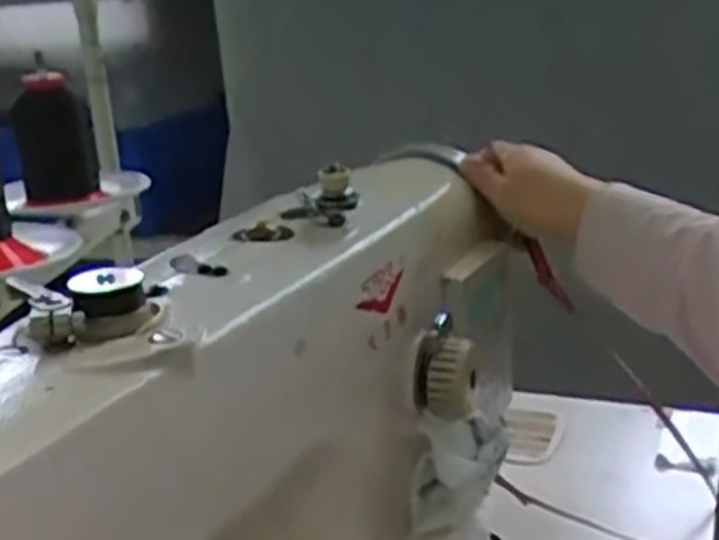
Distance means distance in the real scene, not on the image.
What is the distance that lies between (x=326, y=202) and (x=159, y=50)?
1.214 meters

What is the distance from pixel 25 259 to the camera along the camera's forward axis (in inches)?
22.02

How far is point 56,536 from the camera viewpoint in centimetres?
26.8

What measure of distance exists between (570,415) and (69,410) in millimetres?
510

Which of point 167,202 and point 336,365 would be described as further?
point 167,202

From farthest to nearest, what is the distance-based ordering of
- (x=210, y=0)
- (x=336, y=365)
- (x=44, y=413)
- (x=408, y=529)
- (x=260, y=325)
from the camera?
(x=210, y=0) → (x=408, y=529) → (x=336, y=365) → (x=260, y=325) → (x=44, y=413)

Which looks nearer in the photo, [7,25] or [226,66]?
[226,66]

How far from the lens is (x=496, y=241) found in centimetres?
56.8

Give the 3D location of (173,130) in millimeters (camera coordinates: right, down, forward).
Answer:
(-324, -242, 1615)

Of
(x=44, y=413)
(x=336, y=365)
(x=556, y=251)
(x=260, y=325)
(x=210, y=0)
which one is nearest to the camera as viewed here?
(x=44, y=413)

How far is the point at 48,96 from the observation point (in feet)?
2.113

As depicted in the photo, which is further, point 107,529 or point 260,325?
point 260,325

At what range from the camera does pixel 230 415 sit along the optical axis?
323mm

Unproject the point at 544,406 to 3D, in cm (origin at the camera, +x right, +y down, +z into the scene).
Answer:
(14.4, 10.6, 71.9)

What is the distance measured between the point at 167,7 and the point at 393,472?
1246mm

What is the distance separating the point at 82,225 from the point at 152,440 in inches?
17.94

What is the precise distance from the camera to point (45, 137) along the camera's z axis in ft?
2.172

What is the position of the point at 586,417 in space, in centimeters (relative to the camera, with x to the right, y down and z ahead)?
(17.7, 11.5, 71.8)

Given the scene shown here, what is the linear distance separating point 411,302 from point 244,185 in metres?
1.182

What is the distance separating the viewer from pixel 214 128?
162.1cm

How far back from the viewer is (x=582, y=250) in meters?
0.519

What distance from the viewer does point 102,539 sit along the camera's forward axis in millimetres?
282

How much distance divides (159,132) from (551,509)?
1.229 meters
